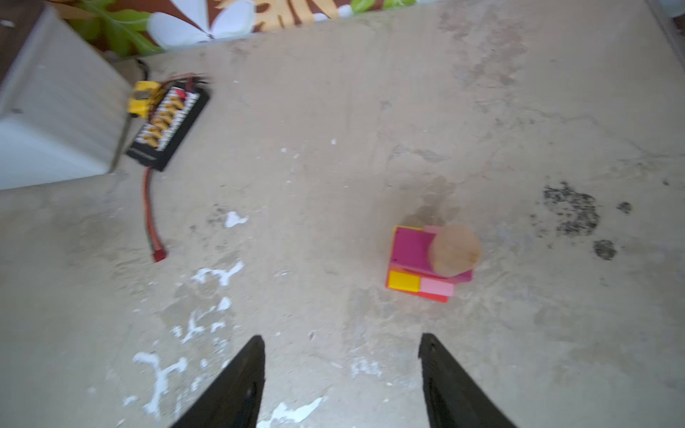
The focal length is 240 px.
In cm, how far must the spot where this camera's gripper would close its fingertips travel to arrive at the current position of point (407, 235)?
12.1

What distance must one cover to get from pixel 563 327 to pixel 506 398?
0.261 ft

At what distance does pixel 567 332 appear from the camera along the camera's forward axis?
0.217 m

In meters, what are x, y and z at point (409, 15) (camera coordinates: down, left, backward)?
(-0.297, -0.108, -0.387)

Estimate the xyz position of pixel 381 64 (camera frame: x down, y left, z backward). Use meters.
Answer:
(-0.209, -0.061, -0.362)

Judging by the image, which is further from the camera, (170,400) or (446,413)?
(170,400)

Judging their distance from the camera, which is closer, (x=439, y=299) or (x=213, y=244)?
(x=439, y=299)

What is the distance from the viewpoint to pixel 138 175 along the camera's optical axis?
0.379 m

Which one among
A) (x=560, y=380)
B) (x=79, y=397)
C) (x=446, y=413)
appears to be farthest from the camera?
(x=79, y=397)

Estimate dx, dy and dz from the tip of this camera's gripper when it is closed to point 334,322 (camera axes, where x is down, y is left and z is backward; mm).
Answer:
(59, 6, -162)

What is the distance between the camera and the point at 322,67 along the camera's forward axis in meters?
0.383

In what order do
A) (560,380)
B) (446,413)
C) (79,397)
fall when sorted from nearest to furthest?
(446,413), (560,380), (79,397)

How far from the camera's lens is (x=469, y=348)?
0.228 meters

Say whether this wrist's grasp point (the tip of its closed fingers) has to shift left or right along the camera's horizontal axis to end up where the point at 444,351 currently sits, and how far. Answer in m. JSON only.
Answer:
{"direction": "right", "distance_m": 0.036}

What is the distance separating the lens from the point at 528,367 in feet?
0.705

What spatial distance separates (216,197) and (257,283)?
135mm

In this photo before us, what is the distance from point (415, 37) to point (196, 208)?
40.2cm

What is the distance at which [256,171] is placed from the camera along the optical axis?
34.0cm

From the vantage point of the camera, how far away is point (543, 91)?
29.9 centimetres

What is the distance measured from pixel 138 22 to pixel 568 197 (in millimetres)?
727

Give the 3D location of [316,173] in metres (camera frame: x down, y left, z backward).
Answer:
(-0.048, 0.033, -0.320)

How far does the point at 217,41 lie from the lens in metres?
0.473

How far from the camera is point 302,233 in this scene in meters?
0.296

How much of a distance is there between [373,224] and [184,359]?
0.851 feet

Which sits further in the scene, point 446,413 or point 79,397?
point 79,397

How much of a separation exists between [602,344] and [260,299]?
1.086ft

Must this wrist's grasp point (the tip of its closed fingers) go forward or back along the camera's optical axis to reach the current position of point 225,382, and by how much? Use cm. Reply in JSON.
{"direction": "back", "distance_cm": 2.5}
